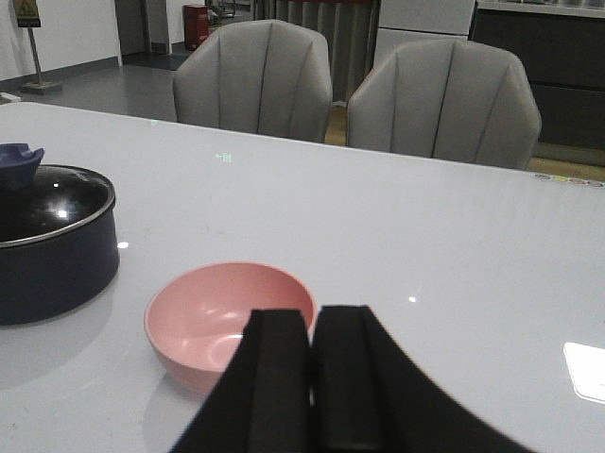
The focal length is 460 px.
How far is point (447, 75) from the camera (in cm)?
126.1
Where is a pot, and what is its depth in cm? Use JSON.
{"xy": [60, 259], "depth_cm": 40.6}
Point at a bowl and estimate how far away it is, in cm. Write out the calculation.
Position in the image: (196, 318)
Endpoints: (157, 355), (292, 276)
Apparent size = sqrt((292 - 157)**2 + (355 - 276)**2) = 156 px
True size ~ 13.3 cm
Depth = focal length * true size / apparent size = 460 * 13.3 / 156 = 39.2 cm
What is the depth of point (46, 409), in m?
0.352
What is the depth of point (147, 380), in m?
0.380
